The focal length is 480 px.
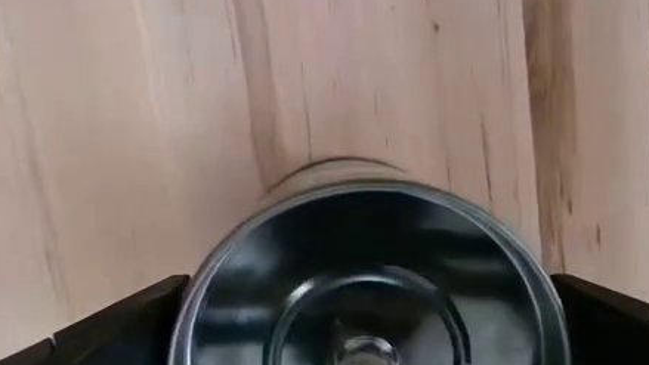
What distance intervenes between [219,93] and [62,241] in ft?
0.26

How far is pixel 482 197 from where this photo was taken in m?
0.17

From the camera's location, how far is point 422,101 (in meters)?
0.17

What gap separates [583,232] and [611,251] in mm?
13

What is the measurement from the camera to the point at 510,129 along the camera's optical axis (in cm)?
16.9

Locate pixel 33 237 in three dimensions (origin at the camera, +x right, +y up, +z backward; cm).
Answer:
(-10.5, -2.0, -17.4)

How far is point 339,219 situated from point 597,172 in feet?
0.42

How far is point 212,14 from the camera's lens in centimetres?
16.7

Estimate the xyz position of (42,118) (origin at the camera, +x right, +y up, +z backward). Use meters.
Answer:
(-0.098, 0.022, -0.170)

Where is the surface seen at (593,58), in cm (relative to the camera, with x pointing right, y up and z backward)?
(9.4, 4.3, -16.7)

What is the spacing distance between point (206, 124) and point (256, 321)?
9.7cm

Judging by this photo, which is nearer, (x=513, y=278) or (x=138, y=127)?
(x=513, y=278)

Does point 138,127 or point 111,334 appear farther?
point 138,127

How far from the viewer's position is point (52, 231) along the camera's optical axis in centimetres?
17.4

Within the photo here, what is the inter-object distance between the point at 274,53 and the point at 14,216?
0.11 metres

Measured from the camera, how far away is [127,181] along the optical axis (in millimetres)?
172

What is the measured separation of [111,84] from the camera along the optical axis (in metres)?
0.17

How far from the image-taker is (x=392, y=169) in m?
0.17

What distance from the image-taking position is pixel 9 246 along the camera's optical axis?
174 millimetres

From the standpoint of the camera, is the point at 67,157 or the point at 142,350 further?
the point at 67,157

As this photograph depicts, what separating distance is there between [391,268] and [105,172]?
0.12 m
